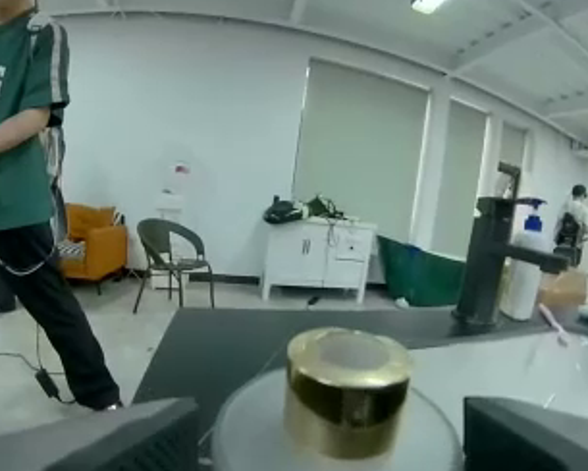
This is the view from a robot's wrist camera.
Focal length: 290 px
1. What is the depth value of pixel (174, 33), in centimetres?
257.3cm from the camera.
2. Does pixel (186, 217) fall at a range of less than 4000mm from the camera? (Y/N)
Y
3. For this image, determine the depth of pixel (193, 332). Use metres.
About 0.280m from the camera.
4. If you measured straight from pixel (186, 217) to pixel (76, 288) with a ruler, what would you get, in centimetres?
114.4cm or so.
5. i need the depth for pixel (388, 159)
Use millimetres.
3162mm or so.
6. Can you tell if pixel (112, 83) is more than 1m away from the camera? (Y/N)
Y
